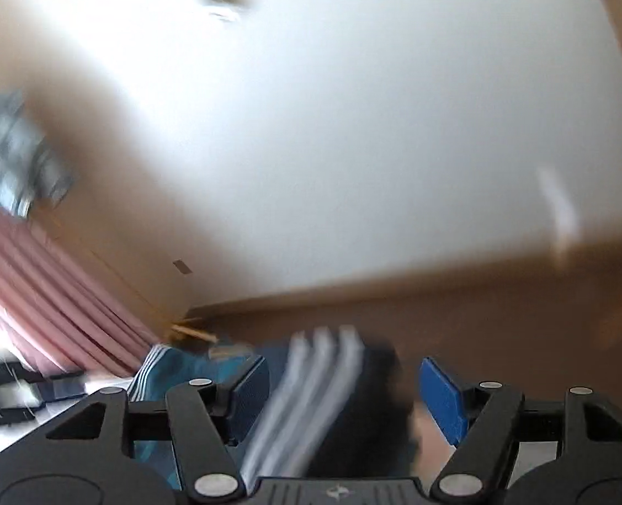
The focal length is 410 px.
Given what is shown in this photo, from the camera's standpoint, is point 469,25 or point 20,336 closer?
point 469,25

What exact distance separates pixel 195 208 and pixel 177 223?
0.469ft

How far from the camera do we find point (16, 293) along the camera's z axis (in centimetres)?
141.2

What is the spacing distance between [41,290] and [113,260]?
14.93 inches

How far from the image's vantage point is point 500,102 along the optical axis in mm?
787

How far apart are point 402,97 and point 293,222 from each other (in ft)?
1.84

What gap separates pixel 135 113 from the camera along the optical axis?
4.111 feet

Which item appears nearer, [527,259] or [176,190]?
[527,259]

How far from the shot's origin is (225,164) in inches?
49.21

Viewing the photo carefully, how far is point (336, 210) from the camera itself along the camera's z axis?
1.20m

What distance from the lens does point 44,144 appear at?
1327 mm

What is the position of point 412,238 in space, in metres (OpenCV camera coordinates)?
(0.288, -0.041, 1.159)

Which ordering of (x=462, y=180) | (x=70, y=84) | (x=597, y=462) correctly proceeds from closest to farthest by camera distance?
(x=597, y=462), (x=462, y=180), (x=70, y=84)

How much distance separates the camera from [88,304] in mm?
1604

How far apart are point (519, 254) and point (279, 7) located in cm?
88.5

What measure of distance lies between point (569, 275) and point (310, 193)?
0.75 m

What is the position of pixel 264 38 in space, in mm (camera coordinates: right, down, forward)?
(-122, -522, 913)

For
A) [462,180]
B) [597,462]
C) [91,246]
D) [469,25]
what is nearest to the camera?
[597,462]

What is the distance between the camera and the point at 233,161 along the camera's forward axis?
123.4 cm

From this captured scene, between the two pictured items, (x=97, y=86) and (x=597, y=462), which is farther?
(x=97, y=86)

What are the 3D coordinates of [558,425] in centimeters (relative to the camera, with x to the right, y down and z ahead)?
(5.5, 3.9, 7.5)

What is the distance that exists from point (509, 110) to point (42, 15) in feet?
5.09

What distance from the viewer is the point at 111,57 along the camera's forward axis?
1126 millimetres
